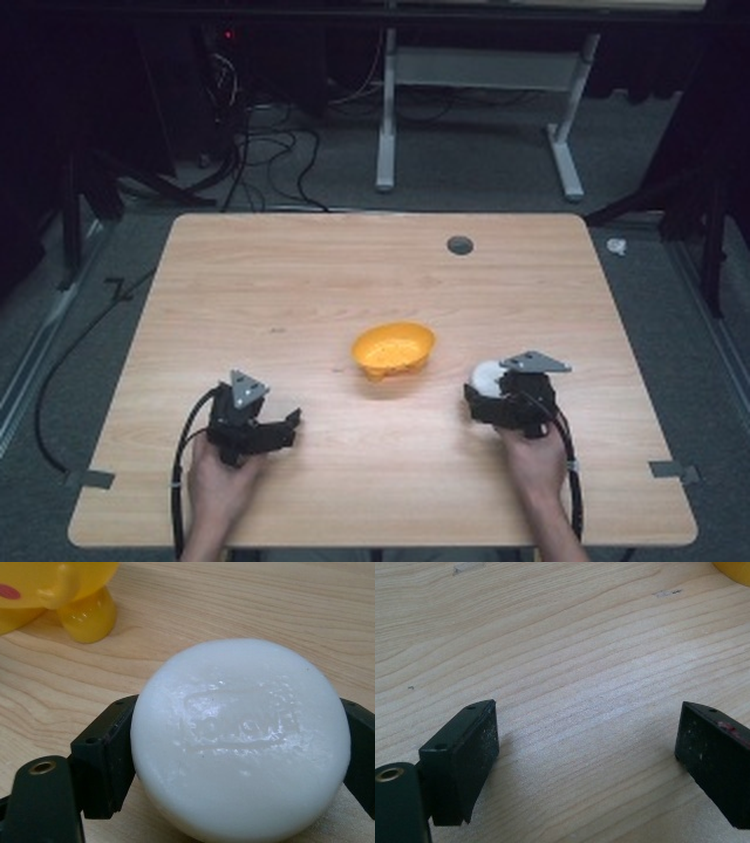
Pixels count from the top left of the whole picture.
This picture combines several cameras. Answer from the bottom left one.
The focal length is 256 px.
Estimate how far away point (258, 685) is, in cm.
7.5
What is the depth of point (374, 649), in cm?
14.1
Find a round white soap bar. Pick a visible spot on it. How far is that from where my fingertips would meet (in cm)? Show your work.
Where the fingertips would meet: at (230, 717), depth ~ 11.2 cm
Round white soap bar: at (242, 738), depth ~ 6.8 cm
Forward = object depth - fingertip depth = 6.8 - 11.2 = -4.4 cm
Right of the fingertips ~ 0.0 cm
Down from the fingertips ~ 0.3 cm
Total distance = sqrt(forward**2 + right**2 + down**2) = sqrt((-4.4)**2 + 0.0**2 + 0.3**2) = 4.4 cm
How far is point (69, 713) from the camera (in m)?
0.127
